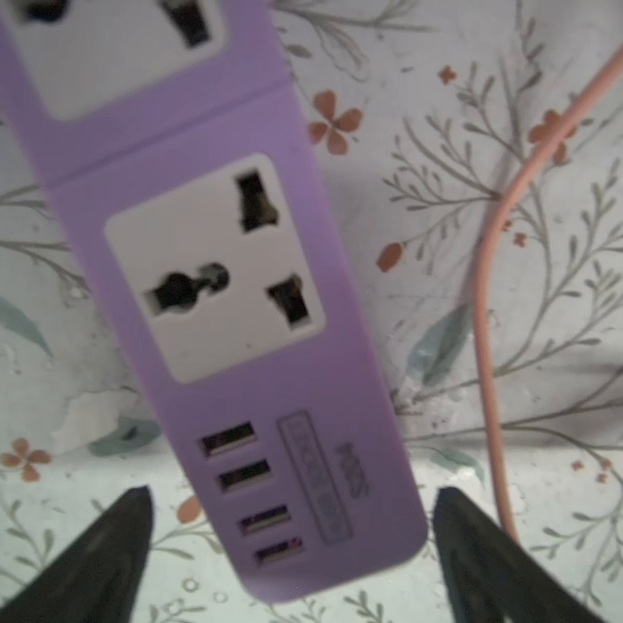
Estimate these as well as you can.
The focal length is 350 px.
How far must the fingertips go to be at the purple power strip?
About 0.024 m.
